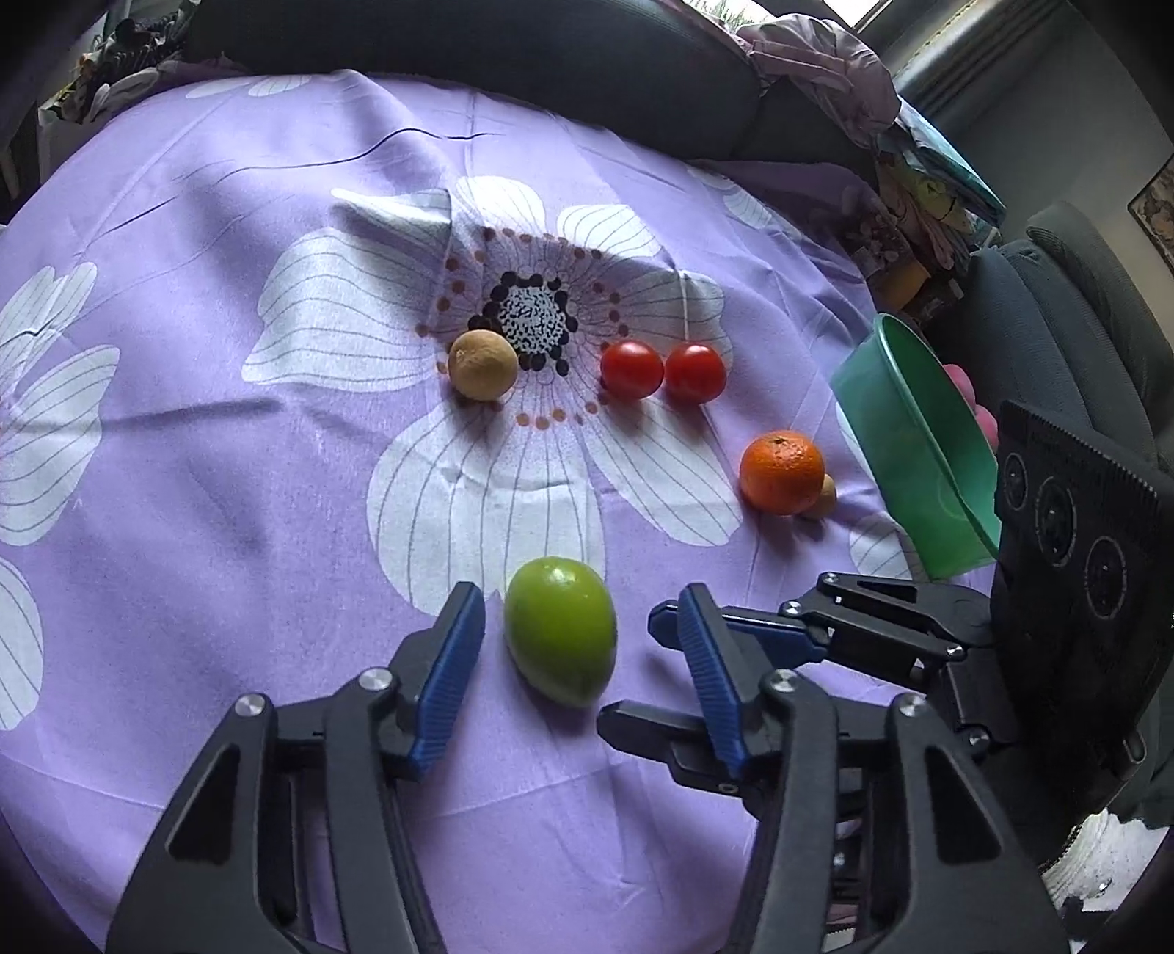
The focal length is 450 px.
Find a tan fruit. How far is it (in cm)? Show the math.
Pixel: (483, 364)
Edge pixels: (471, 400), (493, 331)
Apparent size = √((493 − 471)² + (400 − 331)²) = 72 px
Real size ≈ 2.7 cm
Distance from the camera = focal length × real size ÷ apparent size = 450 × 2.7 ÷ 72 = 16.9 cm
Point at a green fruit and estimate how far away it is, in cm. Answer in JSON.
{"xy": [560, 638], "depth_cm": 11.5}
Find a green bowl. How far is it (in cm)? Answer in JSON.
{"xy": [916, 456], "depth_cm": 20.7}
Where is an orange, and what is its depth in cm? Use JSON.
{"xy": [781, 472], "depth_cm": 19.1}
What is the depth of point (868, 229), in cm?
52.6
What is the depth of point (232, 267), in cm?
12.7
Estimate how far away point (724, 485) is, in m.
0.212
